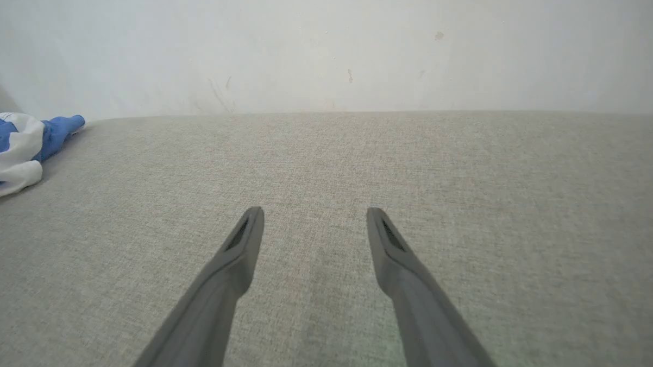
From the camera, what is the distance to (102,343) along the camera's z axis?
0.376 feet

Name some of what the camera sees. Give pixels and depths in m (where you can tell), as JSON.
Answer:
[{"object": "garment", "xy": [3, 150]}, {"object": "white wall", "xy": [318, 46], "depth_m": 0.403}]

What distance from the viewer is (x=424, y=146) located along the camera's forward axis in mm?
214

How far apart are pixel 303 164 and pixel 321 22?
10.86 inches

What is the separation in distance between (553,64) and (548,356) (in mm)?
392

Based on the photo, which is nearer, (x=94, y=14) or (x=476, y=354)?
(x=476, y=354)

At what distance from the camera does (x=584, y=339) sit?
96 millimetres

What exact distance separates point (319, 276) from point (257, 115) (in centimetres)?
25.6

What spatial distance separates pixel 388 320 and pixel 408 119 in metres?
0.212

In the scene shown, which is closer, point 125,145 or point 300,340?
point 300,340

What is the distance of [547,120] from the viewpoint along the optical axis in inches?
9.13

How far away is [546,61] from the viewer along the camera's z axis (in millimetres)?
342

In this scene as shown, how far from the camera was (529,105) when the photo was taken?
0.383 m

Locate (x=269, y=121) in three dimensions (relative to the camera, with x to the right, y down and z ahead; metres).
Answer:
(-0.066, -0.071, 0.305)

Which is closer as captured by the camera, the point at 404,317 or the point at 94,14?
the point at 404,317

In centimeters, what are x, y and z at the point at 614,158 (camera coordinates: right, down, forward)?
(19.3, -1.7, 17.8)

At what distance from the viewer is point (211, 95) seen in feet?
1.694

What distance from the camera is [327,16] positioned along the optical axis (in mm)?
372
